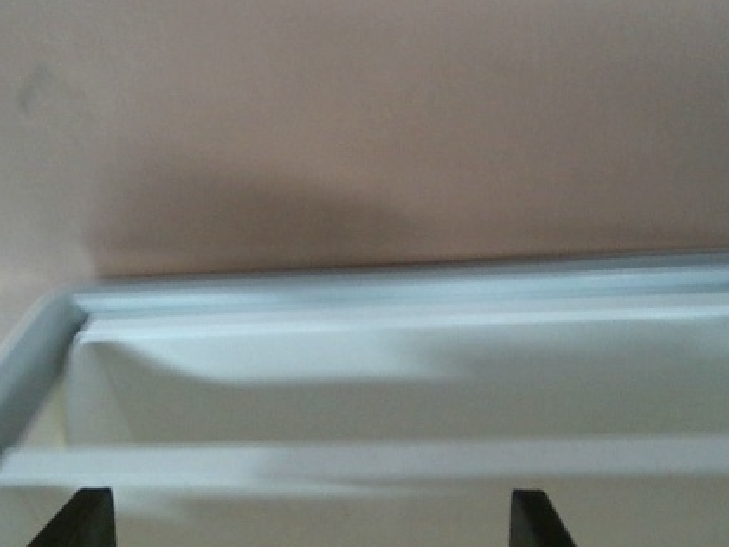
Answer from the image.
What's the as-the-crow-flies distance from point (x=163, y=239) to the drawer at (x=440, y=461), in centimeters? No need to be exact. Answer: 14 centimeters
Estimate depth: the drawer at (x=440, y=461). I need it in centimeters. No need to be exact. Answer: 18 centimeters
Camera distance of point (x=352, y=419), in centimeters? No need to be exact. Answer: 26 centimeters
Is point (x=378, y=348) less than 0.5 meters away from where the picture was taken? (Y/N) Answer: Y
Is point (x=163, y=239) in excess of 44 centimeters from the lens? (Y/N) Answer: N
